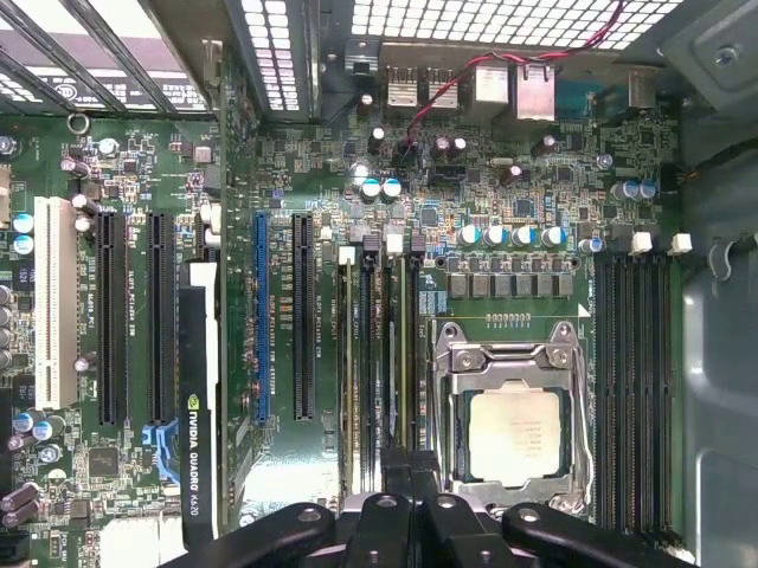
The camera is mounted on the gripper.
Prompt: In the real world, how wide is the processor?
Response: 4.4 cm

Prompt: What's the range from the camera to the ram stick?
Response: 21.2 cm

